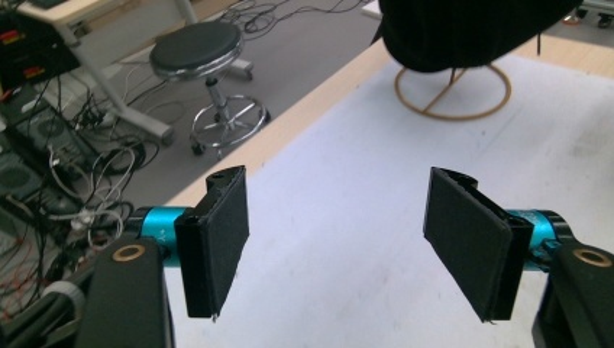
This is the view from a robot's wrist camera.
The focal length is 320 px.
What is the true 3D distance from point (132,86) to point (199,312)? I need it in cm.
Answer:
214.1 cm
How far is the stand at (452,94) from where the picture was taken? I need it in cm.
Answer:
45.1 cm
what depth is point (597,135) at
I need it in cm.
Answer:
36.8 cm
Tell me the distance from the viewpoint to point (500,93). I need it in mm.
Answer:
438 mm
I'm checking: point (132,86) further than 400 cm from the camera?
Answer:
No
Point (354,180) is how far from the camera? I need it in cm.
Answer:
37.8 cm
